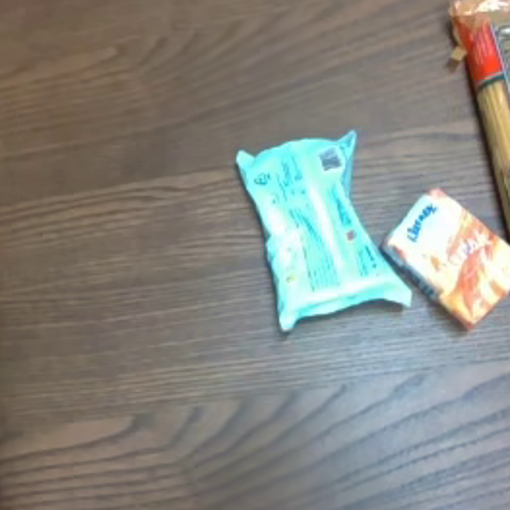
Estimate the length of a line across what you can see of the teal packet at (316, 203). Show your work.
Physical span ~ 11.9 cm
Edges: (300, 140), (344, 307)
Span in pixels = sqrt((344 - 300)**2 + (307 - 140)**2) = 173 px
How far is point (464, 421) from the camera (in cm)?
37.6
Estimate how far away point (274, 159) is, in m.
0.44
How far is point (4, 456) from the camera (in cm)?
41.0
